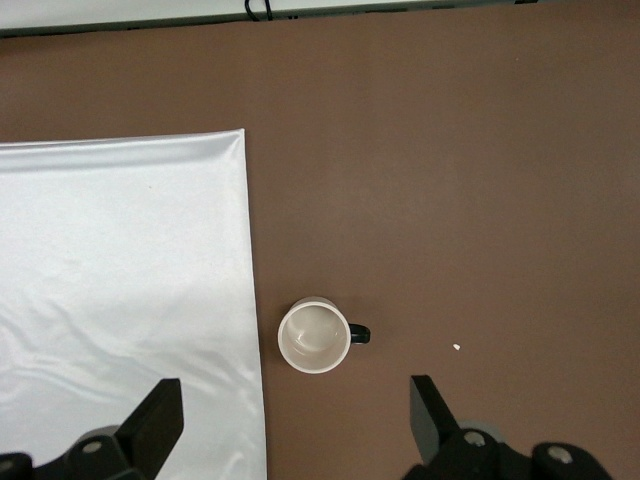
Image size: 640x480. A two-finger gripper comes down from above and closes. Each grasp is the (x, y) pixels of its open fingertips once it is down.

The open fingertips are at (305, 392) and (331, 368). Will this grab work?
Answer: No

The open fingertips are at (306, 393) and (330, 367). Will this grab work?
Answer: No

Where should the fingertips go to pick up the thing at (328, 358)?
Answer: [[315, 379], [317, 347]]

